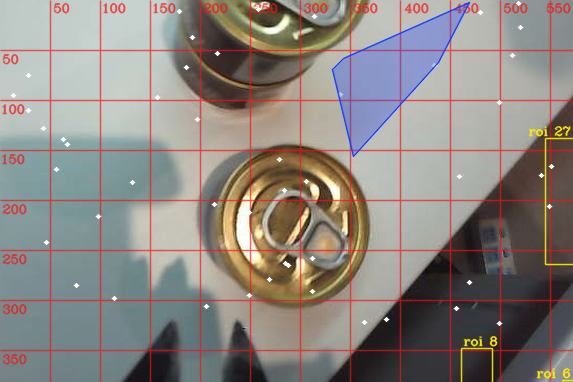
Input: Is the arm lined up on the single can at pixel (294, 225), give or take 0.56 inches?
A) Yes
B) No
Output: B
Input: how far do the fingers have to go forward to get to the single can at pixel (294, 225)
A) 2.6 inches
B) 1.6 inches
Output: A
